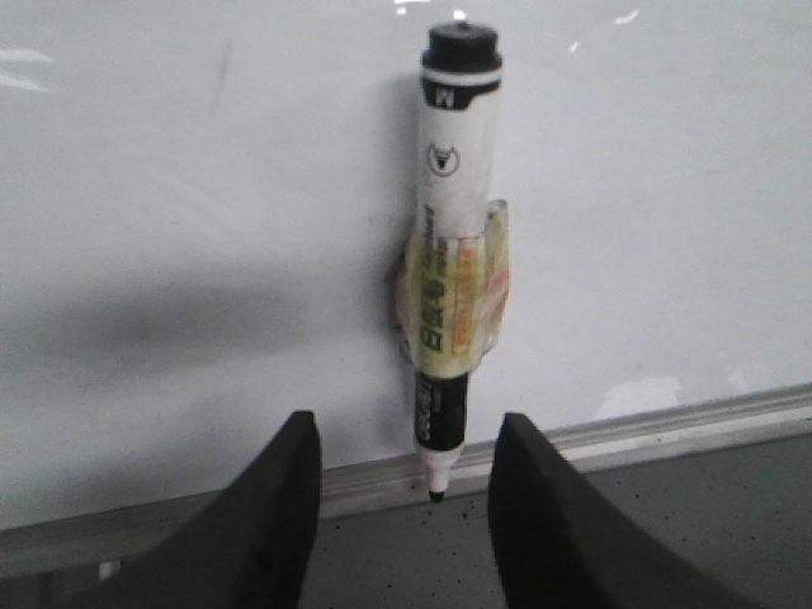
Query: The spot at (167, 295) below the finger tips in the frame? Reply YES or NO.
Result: NO.
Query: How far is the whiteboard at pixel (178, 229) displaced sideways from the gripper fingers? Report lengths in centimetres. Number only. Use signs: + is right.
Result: -5.5
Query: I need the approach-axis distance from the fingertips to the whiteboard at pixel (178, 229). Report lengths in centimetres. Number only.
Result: 5.1
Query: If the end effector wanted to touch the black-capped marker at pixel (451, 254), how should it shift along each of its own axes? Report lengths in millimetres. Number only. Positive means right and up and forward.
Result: [10, 29, 31]
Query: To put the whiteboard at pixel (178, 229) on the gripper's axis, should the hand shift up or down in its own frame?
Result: up
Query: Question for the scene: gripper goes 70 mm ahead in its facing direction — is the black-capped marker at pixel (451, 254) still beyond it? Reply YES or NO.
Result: NO.
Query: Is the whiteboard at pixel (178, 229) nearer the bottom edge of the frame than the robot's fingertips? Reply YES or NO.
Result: NO.
